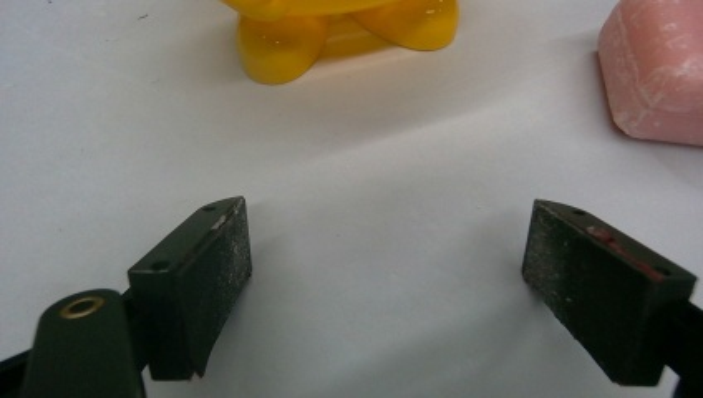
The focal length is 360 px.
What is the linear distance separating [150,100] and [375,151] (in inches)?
3.35

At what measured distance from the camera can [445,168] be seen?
11.8 centimetres

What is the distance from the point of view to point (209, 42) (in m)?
0.15

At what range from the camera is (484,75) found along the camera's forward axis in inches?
5.44

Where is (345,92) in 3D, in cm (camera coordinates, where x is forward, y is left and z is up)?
(13.4, 0.2, 4.0)

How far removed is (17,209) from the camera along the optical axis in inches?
4.35

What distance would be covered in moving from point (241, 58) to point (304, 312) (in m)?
0.09

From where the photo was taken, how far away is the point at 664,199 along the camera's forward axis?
113 mm

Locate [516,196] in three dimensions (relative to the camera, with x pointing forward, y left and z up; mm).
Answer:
(114, -52, 1)

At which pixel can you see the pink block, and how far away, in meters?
(655, 70), 0.106 meters

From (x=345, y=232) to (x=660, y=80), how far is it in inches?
4.02

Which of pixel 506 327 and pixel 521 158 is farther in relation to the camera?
pixel 521 158

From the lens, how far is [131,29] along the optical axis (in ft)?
0.49

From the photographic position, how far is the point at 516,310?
9.7 cm

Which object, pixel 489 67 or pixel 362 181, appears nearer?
pixel 362 181

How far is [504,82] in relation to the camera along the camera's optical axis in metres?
0.14

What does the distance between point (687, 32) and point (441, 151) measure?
0.254 feet

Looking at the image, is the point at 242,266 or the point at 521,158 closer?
the point at 242,266
